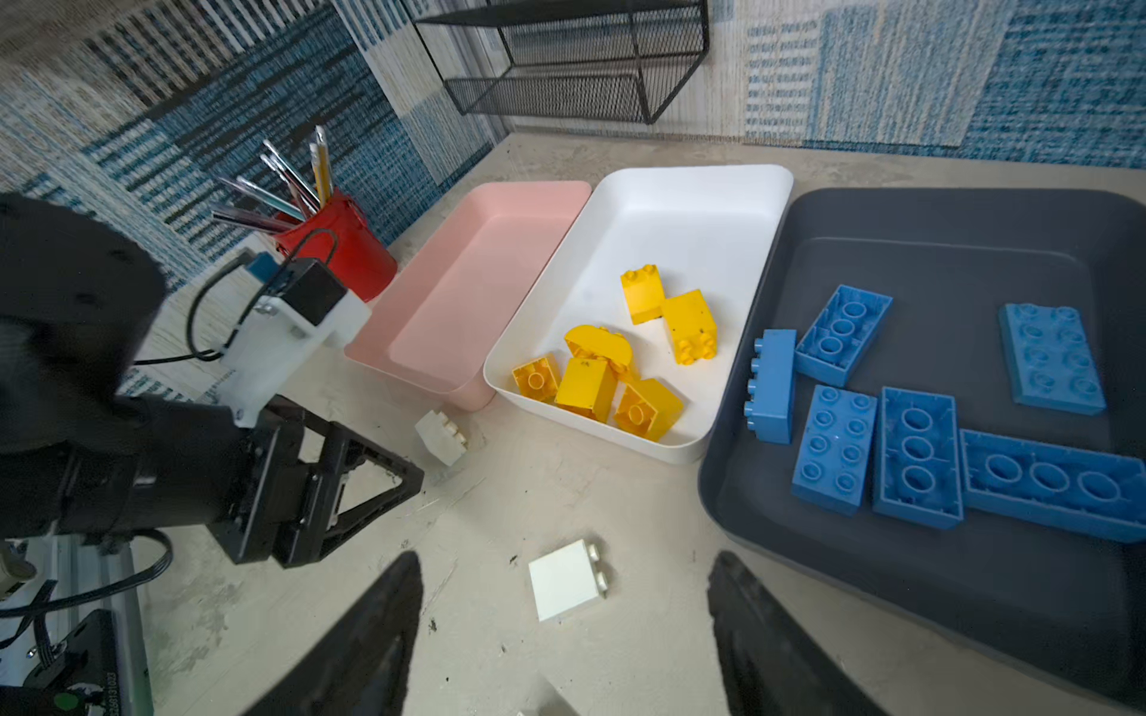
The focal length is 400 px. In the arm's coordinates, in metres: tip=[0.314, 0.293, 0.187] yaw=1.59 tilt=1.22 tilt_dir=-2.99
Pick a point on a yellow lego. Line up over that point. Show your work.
Yellow lego: pixel (690, 321)
Where the gripper would land: (666, 670)
Gap right in the image ≈ 0.057 m
Gap up in the image ≈ 0.189 m
Image right, in the arm's axes = (cos(yaw), sin(yaw)) = (cos(1.59), sin(1.59)) = (-0.019, 1.000)
Image up, in the arm's axes = (-sin(yaw), cos(yaw)) = (-1.000, -0.019)
Move = gap right · image right + gap up · image up = 0.057 · (-0.019, 1.000) + 0.189 · (-1.000, -0.019) = (-0.190, 0.053) m
Target = tip + move = (0.314, 0.293) + (-0.190, 0.053) = (0.124, 0.346) m
Length of the move = √((-0.190)² + 0.053²) = 0.197 m
Lined up already (within 0.02 m)? 0.197 ≥ 0.02, so no
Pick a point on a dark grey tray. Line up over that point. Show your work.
Dark grey tray: pixel (1040, 592)
Where the gripper would land: (666, 670)
Gap right in the image ≈ 0.175 m
Gap up in the image ≈ 0.020 m
Image right, in the arm's axes = (cos(yaw), sin(yaw)) = (cos(1.59), sin(1.59)) = (-0.019, 1.000)
Image up, in the arm's axes = (-sin(yaw), cos(yaw)) = (-1.000, -0.019)
Move = gap right · image right + gap up · image up = 0.175 · (-0.019, 1.000) + 0.020 · (-1.000, -0.019) = (-0.023, 0.175) m
Target = tip + move = (0.314, 0.293) + (-0.023, 0.175) = (0.291, 0.468) m
Length of the move = √((-0.023)² + 0.175²) = 0.177 m
Lined up already (within 0.02 m)? 0.177 ≥ 0.02, so no
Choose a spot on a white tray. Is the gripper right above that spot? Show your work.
White tray: pixel (694, 219)
Where the gripper would land: (666, 670)
Gap right in the image ≈ 0.090 m
Gap up in the image ≈ 0.341 m
Image right, in the arm's axes = (cos(yaw), sin(yaw)) = (cos(1.59), sin(1.59)) = (-0.019, 1.000)
Image up, in the arm's axes = (-sin(yaw), cos(yaw)) = (-1.000, -0.019)
Move = gap right · image right + gap up · image up = 0.090 · (-0.019, 1.000) + 0.341 · (-1.000, -0.019) = (-0.343, 0.084) m
Target = tip + move = (0.314, 0.293) + (-0.343, 0.084) = (-0.029, 0.377) m
Length of the move = √((-0.343)² + 0.084²) = 0.353 m
Lined up (within 0.02 m)? 0.353 ≥ 0.02, so no
